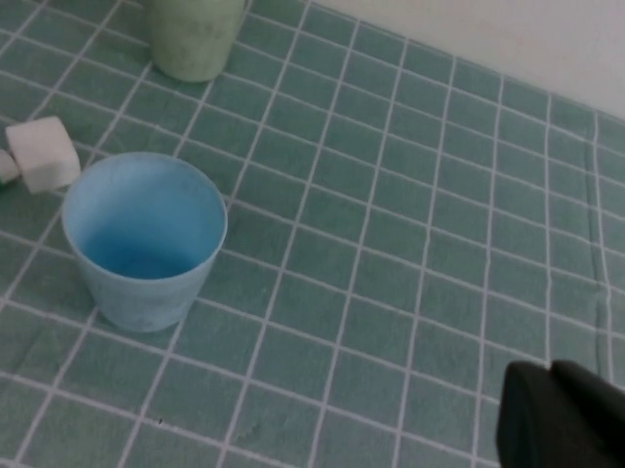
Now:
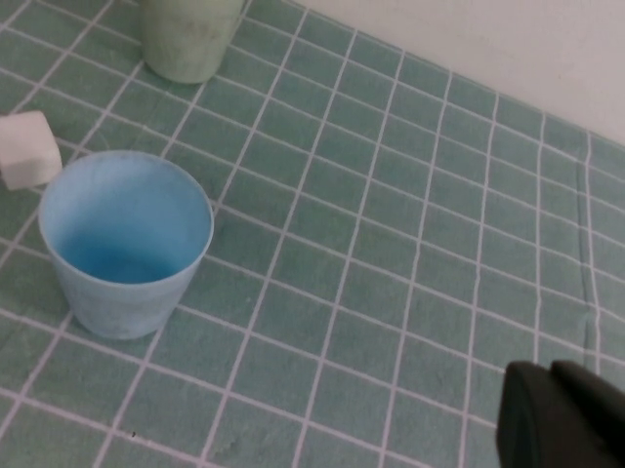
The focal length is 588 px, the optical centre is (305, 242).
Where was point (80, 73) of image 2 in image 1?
[92, 77]
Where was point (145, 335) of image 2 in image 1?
[168, 327]
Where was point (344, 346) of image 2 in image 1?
[358, 332]
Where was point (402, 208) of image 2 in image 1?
[411, 195]
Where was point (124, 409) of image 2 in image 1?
[150, 398]
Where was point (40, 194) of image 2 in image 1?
[62, 196]
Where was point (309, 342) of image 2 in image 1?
[324, 330]
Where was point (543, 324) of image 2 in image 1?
[554, 304]
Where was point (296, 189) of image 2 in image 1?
[306, 181]
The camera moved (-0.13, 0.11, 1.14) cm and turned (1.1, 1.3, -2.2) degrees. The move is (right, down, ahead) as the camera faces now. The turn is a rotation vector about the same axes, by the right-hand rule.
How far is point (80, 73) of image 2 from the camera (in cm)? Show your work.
Same point in image 1: (92, 77)
Lens distortion: small
Without the rotation = (92, 77) rotated by (-1.1, -1.3, 2.2) degrees = (84, 79)
Parallax in y = 79 − 73 = 6 px, too small to triangulate
Depth by eye ≈ 43.5 cm
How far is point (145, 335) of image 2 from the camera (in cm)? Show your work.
Same point in image 1: (168, 327)
Lens distortion: small
Without the rotation = (168, 327) rotated by (-1.1, -1.3, 2.2) degrees = (150, 333)
Parallax in x = 150 − 145 = 5 px, too small to triangulate
Depth by eye ≈ 34.4 cm
